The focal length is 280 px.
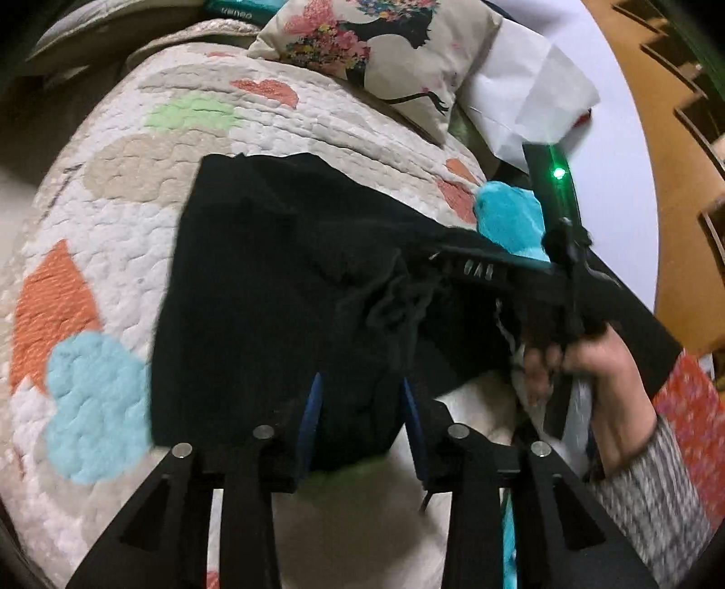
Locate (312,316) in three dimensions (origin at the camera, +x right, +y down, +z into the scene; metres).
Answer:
(-0.030, 0.007, 0.169)

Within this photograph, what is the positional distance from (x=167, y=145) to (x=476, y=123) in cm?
59.6

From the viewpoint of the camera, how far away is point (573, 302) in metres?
0.114

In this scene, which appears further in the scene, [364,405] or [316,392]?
[364,405]

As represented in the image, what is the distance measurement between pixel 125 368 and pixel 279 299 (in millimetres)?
102

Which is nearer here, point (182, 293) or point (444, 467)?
point (444, 467)

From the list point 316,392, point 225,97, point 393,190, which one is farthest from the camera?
point 393,190

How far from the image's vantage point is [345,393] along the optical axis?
159 millimetres

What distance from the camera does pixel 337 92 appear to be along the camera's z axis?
1.099 feet

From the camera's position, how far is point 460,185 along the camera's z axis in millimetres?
404

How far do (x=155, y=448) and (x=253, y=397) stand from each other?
0.065m

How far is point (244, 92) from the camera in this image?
227 mm

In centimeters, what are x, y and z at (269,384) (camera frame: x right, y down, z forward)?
(-5.0, 4.4, 14.2)

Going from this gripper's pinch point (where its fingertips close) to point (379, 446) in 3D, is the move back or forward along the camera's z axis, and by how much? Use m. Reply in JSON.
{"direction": "forward", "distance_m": 0.033}

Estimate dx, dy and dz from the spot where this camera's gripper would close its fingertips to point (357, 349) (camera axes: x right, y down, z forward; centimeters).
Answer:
(-0.2, -0.7, 4.3)

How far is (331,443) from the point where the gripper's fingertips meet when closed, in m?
0.050

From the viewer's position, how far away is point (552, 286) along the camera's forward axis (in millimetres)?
117

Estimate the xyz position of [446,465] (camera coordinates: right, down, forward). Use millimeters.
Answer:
(24, 46, 68)

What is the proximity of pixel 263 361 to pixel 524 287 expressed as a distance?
14.4 centimetres

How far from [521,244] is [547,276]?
247 mm

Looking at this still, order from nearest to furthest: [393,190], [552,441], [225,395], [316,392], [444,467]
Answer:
[444,467], [316,392], [225,395], [552,441], [393,190]

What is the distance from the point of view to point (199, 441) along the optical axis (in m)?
0.111

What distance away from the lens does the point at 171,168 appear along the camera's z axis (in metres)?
0.157

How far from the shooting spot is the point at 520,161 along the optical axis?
482 millimetres

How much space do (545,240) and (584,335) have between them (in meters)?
0.059

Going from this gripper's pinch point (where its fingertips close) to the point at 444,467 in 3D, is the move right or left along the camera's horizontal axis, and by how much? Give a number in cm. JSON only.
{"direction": "right", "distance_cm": 2.4}
